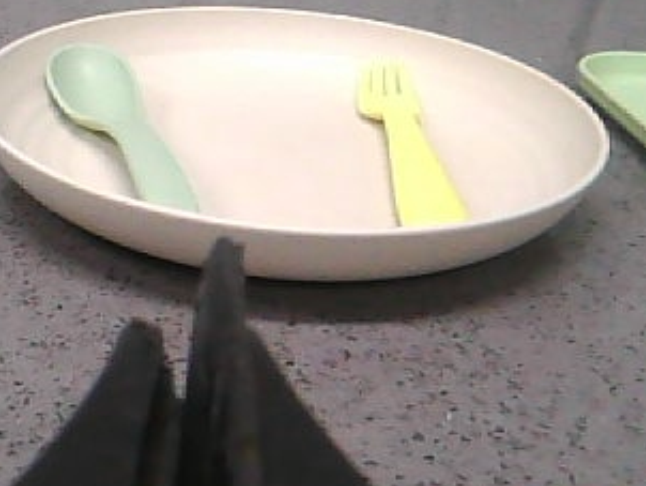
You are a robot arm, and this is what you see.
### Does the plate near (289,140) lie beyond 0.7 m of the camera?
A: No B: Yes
A

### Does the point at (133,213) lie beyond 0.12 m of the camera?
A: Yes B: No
A

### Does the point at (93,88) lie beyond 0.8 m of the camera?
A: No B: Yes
A

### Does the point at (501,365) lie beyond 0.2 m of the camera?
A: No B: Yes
B

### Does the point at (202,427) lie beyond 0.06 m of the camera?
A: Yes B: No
A

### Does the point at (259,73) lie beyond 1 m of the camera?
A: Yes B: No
B

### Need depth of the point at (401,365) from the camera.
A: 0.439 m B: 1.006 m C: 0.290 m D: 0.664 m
C

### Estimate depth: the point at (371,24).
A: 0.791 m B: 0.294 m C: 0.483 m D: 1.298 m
C

